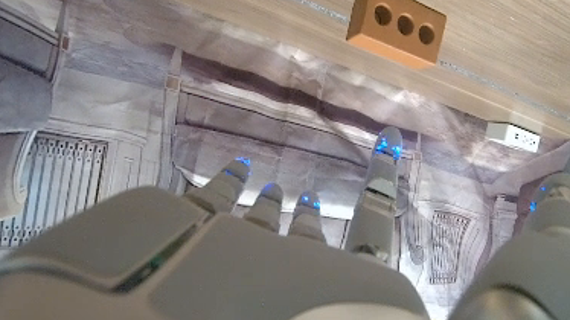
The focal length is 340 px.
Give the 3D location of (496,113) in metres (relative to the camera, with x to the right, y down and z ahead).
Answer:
(0.512, -0.104, 0.742)

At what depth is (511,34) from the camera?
33.9 cm

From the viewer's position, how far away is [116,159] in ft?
2.23

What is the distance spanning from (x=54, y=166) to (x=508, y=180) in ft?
3.58

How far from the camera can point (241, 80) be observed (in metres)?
0.67

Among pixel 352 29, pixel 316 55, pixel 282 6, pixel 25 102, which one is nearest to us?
pixel 352 29

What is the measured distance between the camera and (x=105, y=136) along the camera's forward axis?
2.200 ft

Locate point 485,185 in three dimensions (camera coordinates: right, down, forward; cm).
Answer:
(57.9, 6.7, 89.0)

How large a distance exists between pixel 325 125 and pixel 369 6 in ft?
1.32

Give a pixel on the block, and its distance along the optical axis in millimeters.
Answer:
[395, 20], 340 millimeters

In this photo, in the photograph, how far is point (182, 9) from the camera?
64.8 cm

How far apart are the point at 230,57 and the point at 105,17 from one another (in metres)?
0.20

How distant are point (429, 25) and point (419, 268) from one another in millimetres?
651

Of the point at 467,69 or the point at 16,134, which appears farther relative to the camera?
the point at 16,134

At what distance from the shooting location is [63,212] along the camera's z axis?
0.66 meters

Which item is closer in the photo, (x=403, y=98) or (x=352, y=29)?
(x=352, y=29)

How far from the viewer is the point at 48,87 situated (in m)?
0.63

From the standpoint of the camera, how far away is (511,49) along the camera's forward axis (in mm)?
378
